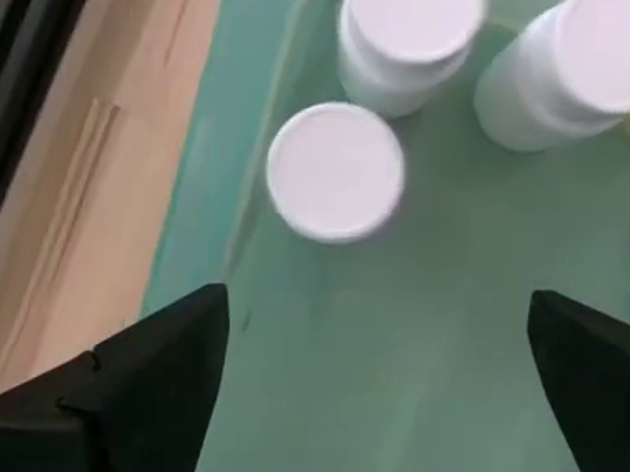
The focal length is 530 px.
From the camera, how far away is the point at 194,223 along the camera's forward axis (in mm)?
214

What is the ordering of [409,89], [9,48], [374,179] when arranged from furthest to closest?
1. [9,48]
2. [409,89]
3. [374,179]

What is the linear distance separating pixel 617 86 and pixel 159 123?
0.16m

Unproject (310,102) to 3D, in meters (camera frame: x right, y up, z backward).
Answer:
(-0.001, 0.053, -0.210)

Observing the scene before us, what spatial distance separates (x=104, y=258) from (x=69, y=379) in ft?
0.52

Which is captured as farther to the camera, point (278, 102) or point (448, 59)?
point (278, 102)

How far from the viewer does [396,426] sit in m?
0.22

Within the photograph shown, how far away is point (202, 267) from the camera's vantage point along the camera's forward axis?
0.705 ft

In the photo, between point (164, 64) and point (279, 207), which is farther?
point (164, 64)

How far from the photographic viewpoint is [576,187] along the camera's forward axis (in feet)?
0.68

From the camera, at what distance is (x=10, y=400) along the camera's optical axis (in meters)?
0.06

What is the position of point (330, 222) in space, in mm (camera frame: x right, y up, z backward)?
(4, 4, -139)

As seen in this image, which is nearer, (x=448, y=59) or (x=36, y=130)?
(x=448, y=59)

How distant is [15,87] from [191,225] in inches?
3.23

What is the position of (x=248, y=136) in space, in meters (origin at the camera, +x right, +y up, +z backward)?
(-0.026, 0.039, -0.212)

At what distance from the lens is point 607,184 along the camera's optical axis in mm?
206

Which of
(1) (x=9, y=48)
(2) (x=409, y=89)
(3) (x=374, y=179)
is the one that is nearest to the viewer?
(3) (x=374, y=179)

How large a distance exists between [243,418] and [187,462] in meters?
0.14

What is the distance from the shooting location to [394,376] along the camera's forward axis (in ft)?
0.70

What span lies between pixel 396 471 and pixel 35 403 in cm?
18.5

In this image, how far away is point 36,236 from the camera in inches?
8.55

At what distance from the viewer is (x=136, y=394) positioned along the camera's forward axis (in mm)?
69

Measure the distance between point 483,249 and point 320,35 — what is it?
0.11 m
